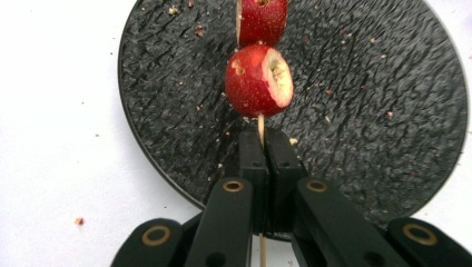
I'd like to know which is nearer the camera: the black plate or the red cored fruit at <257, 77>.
The red cored fruit.
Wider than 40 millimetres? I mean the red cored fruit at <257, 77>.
No.
